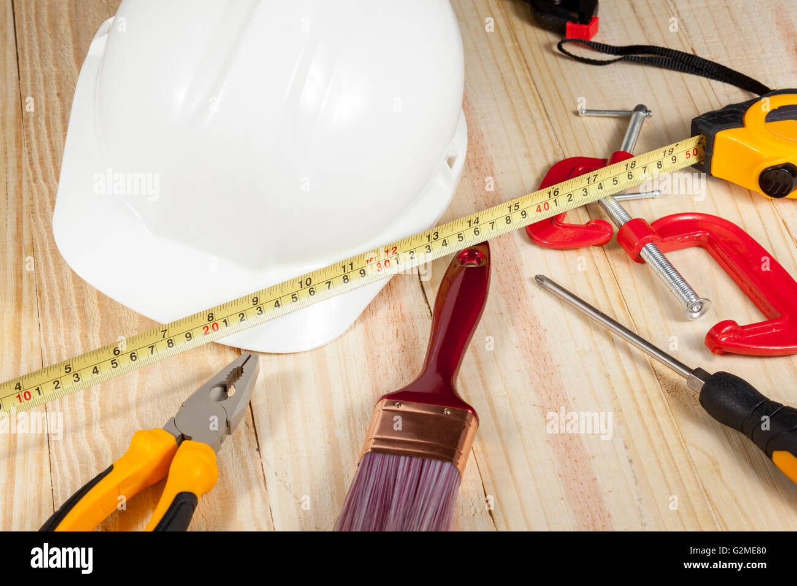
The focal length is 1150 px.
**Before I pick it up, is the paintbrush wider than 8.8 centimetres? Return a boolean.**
False

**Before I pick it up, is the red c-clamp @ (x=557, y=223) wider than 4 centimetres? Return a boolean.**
True

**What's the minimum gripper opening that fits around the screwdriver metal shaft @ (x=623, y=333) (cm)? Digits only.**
0.6

